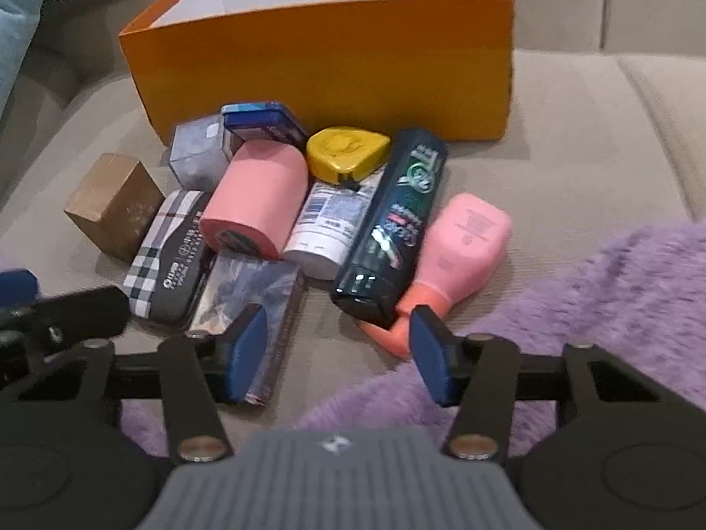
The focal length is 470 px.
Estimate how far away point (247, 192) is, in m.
0.292
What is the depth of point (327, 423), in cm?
22.0
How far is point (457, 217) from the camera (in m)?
0.261
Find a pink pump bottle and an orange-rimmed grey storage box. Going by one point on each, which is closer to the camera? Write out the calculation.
Pink pump bottle: at (465, 241), depth: about 25.2 cm
Orange-rimmed grey storage box: at (386, 34), depth: about 29.2 cm
Depths: 25.2 < 29.2
Closer to the camera: pink pump bottle
